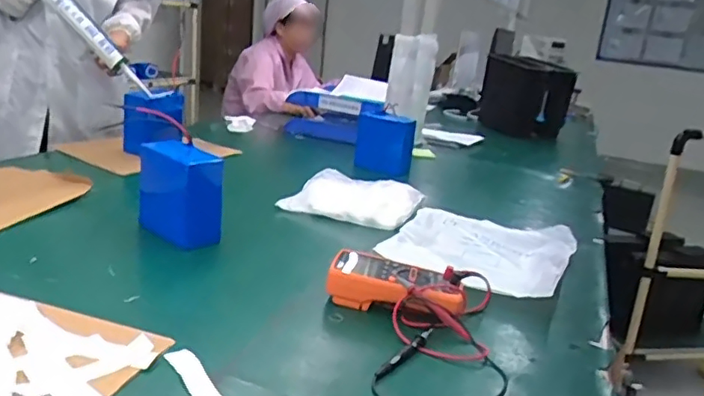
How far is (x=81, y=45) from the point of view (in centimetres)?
126.8

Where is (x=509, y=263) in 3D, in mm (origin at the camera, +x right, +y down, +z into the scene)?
(263, 110, 960)

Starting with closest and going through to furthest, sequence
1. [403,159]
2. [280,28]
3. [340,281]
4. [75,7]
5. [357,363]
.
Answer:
[357,363], [340,281], [75,7], [403,159], [280,28]

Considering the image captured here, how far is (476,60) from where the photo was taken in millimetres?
2571

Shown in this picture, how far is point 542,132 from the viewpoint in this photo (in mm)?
2265

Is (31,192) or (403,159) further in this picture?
(403,159)

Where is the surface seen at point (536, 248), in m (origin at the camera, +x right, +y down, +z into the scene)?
(0.325, 0.090, 1.019)

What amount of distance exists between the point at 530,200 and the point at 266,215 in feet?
2.017

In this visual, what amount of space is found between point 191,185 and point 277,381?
0.373 metres

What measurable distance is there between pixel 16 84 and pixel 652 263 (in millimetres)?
1809

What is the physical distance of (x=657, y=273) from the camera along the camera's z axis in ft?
5.701

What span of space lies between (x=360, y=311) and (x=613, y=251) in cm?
149.5

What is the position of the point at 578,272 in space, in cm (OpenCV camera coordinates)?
(38.0, 12.4, 96.7)

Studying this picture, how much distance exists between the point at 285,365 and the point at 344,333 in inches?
4.28

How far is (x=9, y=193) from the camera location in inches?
40.38

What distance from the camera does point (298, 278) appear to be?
2.889 feet

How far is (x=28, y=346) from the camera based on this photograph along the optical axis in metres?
0.595

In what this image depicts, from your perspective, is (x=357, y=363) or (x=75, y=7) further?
(x=75, y=7)

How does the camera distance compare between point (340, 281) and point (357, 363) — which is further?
point (340, 281)

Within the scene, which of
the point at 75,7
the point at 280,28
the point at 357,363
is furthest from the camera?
the point at 280,28

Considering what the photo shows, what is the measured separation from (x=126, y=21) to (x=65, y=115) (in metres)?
0.258

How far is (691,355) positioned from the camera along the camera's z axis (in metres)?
1.839

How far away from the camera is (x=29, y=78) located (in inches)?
49.17
